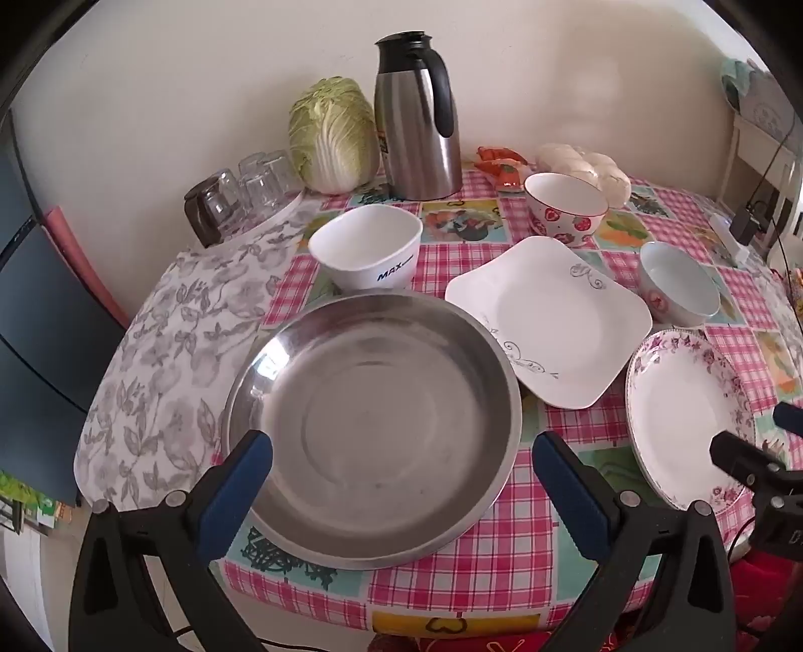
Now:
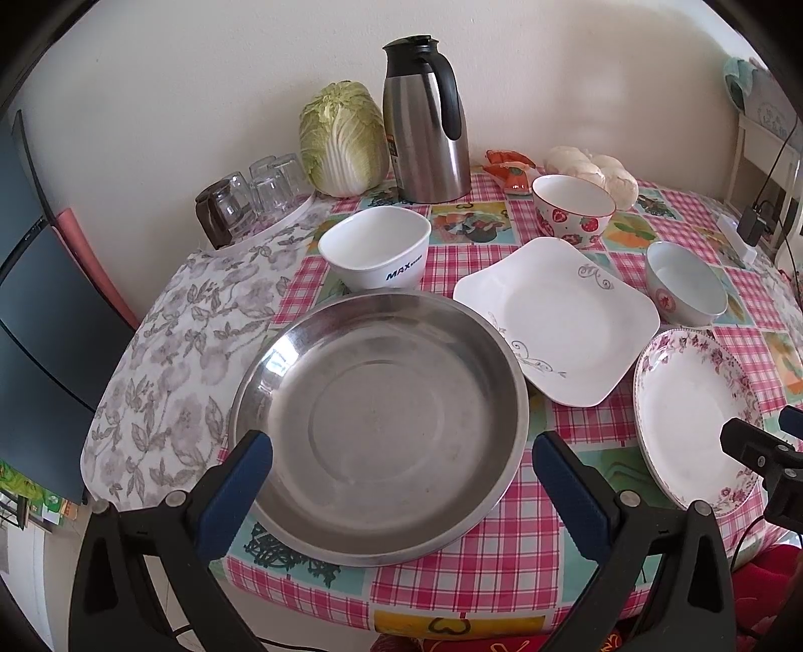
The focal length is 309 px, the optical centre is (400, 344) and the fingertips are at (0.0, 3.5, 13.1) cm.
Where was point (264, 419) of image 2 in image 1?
[256, 422]
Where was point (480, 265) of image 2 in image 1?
[471, 264]
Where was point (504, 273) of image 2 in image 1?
[495, 272]
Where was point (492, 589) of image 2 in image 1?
[487, 588]
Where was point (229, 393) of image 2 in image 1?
[221, 395]
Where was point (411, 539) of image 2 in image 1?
[406, 542]
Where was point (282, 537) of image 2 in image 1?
[277, 541]
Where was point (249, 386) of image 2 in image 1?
[241, 389]
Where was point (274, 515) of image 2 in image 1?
[268, 518]
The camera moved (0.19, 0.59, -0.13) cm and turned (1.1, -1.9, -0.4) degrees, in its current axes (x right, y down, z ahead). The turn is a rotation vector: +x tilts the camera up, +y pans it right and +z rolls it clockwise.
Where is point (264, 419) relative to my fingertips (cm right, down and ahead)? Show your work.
Same point in image 1: (256, 422)
Lens distortion: too large to triangulate
Depth by eye ≈ 24.7 cm
Right of the camera ≈ -12.0 cm
Down from the camera ≈ 6.5 cm
Offset = (right, down, depth) - fingertips = (-12.0, 6.5, 24.7) - (0.0, 3.5, 13.1) = (-12.0, 3.0, 11.6) cm
Between the fingers? no
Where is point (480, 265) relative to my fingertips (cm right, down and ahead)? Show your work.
Same point in image 1: (471, 264)
Lens distortion: small
Without the rotation = (471, 264) rotated by (-1.1, 1.9, 0.4) degrees = (482, 270)
Shift in y = 270 - 265 = 5 px, too small to triangulate
Depth by eye ≈ 33.6 cm
Right of the camera ≈ 9.1 cm
Down from the camera ≈ -9.1 cm
Offset = (right, down, depth) - fingertips = (9.1, -9.1, 33.6) - (0.0, 3.5, 13.1) = (9.1, -12.6, 20.5) cm
Between the fingers? no
